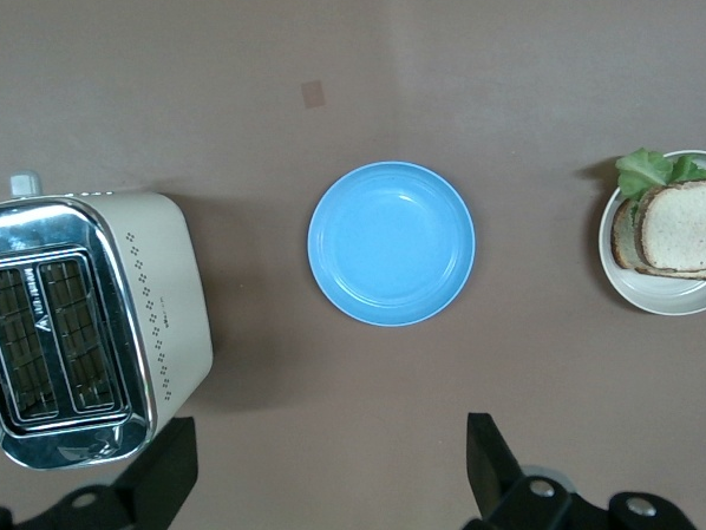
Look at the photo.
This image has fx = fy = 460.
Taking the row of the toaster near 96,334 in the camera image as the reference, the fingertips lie below it.
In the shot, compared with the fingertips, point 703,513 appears lower.
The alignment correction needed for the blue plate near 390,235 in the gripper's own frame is 4.2cm right and 4.7cm up.
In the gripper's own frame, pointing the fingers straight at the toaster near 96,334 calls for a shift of 22.7cm left and 3.2cm down.
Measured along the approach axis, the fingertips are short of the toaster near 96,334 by 23.5cm.
